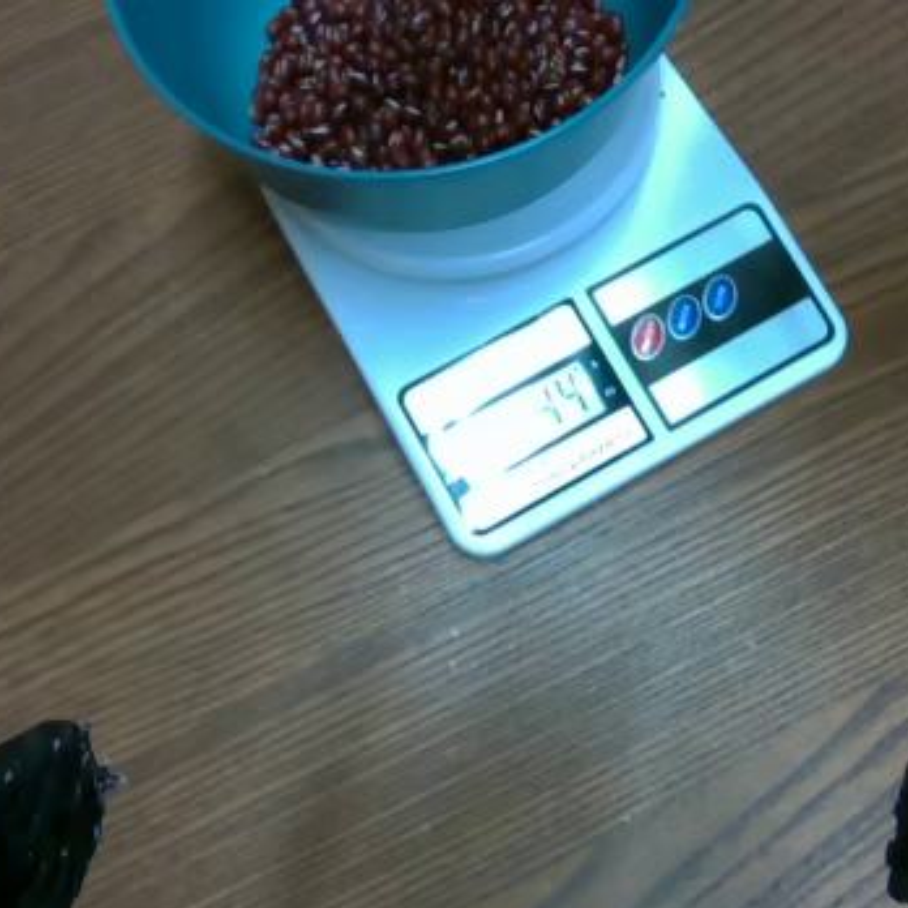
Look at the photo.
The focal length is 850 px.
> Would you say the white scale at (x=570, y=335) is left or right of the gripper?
right
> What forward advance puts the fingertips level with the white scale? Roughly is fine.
20 centimetres
